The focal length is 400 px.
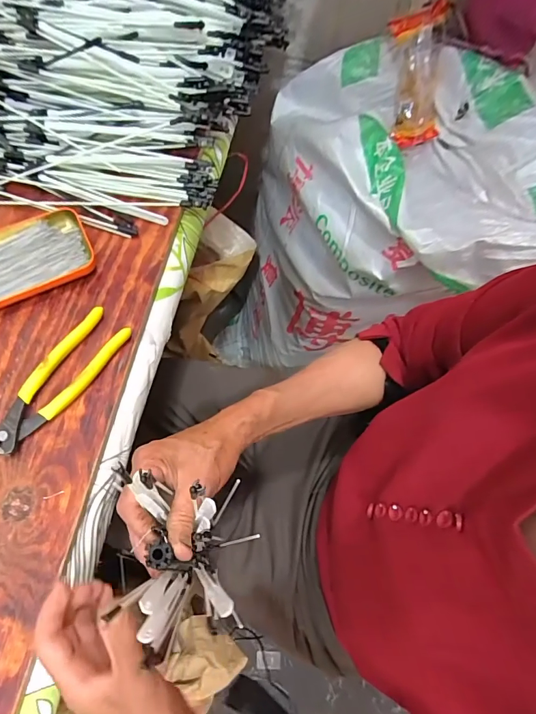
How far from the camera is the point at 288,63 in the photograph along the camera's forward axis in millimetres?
839

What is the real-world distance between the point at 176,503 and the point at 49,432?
15.0cm

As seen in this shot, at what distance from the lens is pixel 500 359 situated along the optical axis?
0.278 meters

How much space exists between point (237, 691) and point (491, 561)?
22.7 cm

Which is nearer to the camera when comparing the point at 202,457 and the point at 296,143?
the point at 202,457

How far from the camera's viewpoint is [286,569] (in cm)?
47.1

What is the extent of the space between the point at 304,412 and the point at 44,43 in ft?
1.457

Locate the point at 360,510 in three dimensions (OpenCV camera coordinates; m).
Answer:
(0.081, 0.145, 0.359)

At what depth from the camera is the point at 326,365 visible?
41.1cm

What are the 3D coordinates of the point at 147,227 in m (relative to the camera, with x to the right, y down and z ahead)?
(-0.136, -0.130, 0.458)

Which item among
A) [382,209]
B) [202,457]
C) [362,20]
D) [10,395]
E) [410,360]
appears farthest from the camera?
[362,20]

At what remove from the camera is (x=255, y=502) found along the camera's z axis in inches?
20.05

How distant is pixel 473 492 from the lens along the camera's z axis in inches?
9.92

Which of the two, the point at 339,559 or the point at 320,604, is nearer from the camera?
the point at 339,559

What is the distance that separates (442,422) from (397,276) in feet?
1.195

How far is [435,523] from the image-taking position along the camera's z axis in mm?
271

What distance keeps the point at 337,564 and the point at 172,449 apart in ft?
0.692

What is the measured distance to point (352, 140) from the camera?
0.647m

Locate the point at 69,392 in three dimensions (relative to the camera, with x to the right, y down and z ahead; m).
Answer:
(-0.188, 0.037, 0.352)

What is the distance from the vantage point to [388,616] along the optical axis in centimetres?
26.5

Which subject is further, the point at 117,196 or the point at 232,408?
the point at 117,196

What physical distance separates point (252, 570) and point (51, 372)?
342mm

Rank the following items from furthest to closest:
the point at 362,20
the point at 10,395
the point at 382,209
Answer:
the point at 362,20 > the point at 382,209 > the point at 10,395
